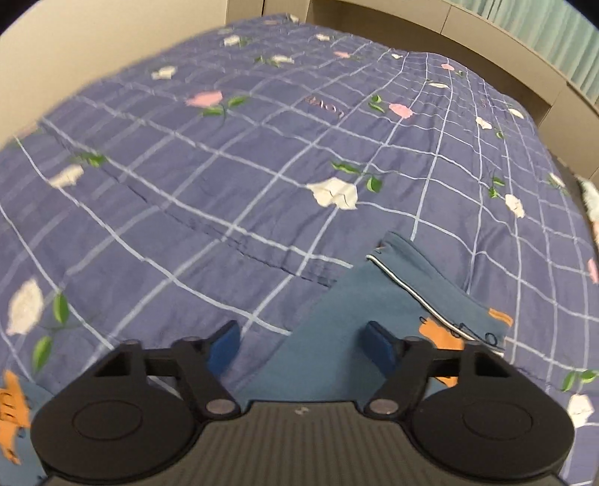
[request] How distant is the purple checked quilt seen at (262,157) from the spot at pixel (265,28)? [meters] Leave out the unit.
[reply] 0.678
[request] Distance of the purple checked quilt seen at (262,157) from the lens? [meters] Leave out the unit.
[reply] 0.255
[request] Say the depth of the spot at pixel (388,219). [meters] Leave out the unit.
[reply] 0.222
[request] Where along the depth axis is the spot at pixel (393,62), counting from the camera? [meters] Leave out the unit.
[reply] 0.576
